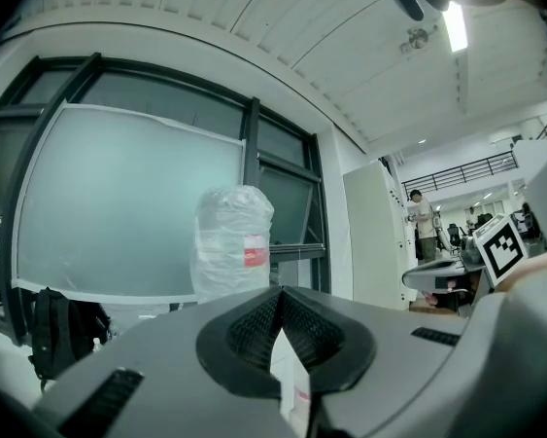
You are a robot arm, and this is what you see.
Estimate, in the real 3D scene, the distance from the point at (198, 188) to the wrapped bottle @ (231, 239).
716 mm
Depth of the point at (373, 301) minus depth of the wrapped bottle @ (231, 239)?
627 mm
Check if the point at (172, 116) is closer to camera than the point at (351, 173).
Yep
How far is the point at (243, 177) from me, looking through this camera?
1120 mm
Which is closer to the camera if you compare the point at (377, 91) and the point at (198, 188)?
The point at (198, 188)
Quick one: depth of the point at (348, 179)?
1392 mm
